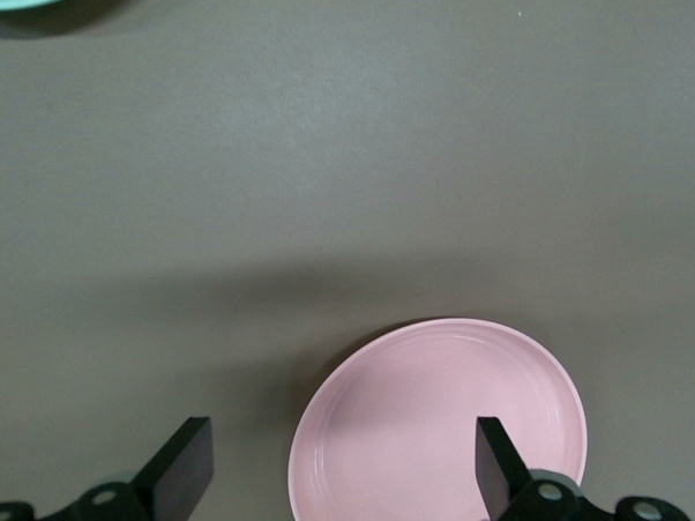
(1) how much up/down does the arm need to go, in the gripper's frame, to face the pink plate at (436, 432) straight on
Solution: Down 6.9 cm.
(2) On which side, left or right, of the fingers is the pink plate?
Solution: Right.
(3) How far forward, along the gripper's axis, is the pink plate from the tips of the jaws?
Solution: Roughly 13.5 cm.
